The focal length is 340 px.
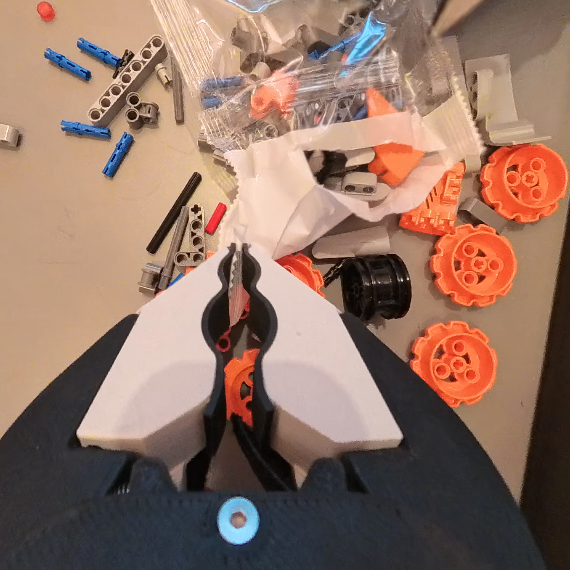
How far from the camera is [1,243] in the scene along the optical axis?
0.154m

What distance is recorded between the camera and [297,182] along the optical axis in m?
0.135

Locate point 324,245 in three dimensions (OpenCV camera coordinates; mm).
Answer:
(17, -19, 170)

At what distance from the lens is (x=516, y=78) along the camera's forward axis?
0.649 feet

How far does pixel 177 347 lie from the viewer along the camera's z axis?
0.081 m

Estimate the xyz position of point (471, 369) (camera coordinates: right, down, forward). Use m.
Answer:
(0.086, 0.041, 0.175)

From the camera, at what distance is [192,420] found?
66mm

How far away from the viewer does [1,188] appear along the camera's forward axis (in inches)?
6.11

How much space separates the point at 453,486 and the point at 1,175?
0.218 meters

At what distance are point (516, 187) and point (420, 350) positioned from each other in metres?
0.094

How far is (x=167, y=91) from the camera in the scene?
0.171m

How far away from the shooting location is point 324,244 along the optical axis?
0.558 feet

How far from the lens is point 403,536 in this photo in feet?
0.164

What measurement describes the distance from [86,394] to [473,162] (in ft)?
0.639

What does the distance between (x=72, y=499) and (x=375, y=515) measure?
0.048 metres

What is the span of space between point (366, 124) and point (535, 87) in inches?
4.56

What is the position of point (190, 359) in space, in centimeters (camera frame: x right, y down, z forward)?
(-2.3, 1.8, 7.8)
